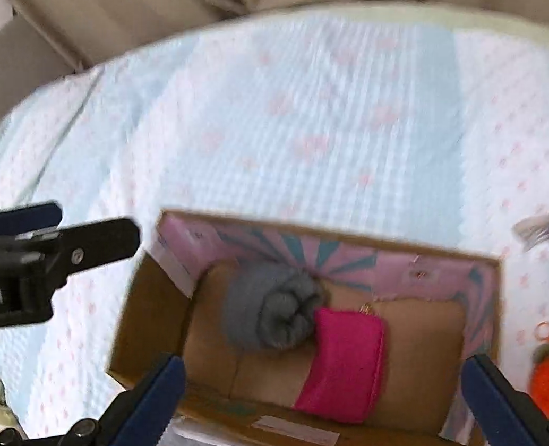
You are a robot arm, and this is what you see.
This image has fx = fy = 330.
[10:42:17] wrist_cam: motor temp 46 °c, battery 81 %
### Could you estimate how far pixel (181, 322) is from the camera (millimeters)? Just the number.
338

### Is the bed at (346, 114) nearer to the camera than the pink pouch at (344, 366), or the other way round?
pink pouch

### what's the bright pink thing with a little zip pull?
it's a small fabric pouch.

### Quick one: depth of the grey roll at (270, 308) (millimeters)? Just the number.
271

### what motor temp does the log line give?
the motor temp is 46 °c.

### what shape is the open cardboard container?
it's rectangular.

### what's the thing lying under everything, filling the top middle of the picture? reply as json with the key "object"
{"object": "patterned bed cover"}

